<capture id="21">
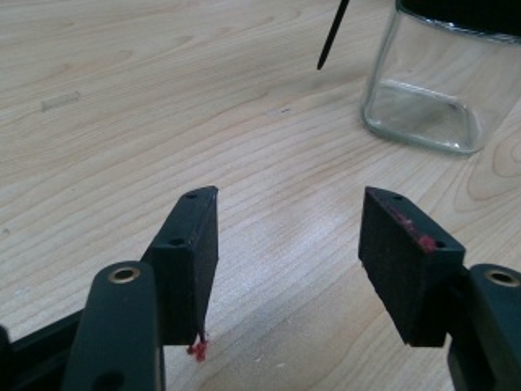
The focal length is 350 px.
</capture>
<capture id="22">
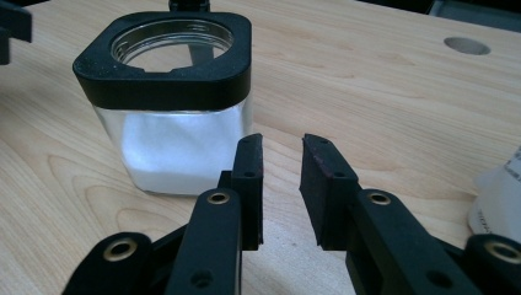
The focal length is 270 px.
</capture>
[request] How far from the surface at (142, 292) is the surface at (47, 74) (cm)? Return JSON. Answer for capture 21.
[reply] {"value_cm": 22}
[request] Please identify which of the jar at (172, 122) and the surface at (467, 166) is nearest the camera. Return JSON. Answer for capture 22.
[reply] {"value": "jar at (172, 122)"}
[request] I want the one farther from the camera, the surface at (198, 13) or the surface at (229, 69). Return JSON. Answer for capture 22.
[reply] {"value": "surface at (198, 13)"}
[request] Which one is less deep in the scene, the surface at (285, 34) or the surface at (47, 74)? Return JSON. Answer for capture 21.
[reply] {"value": "surface at (47, 74)"}
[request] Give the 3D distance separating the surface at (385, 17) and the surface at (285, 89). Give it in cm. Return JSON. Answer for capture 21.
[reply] {"value_cm": 18}
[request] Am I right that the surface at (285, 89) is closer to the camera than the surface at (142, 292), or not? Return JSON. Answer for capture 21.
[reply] {"value": false}
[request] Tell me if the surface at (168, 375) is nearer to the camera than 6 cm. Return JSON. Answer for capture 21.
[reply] {"value": false}
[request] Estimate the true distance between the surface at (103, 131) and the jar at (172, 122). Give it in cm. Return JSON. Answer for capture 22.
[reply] {"value_cm": 11}
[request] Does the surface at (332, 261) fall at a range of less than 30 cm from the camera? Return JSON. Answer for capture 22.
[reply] {"value": true}
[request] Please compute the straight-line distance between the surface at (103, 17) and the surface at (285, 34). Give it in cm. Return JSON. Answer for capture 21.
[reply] {"value_cm": 15}
